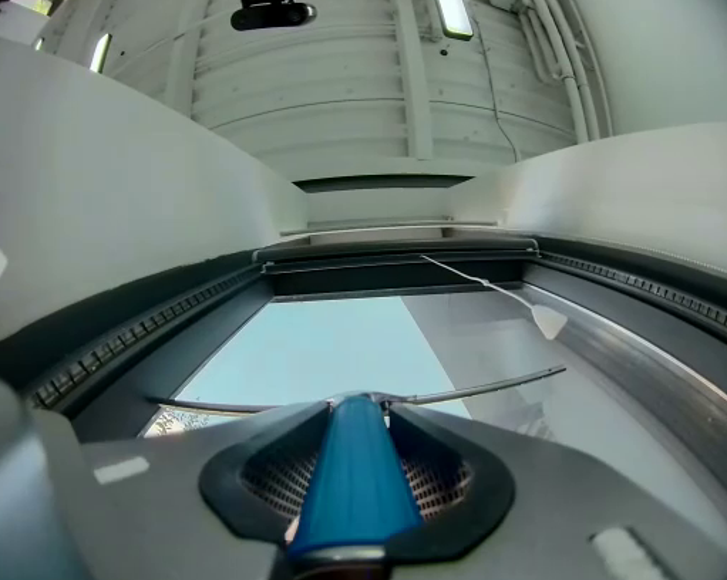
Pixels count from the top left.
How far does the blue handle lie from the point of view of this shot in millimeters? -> 64 millimeters
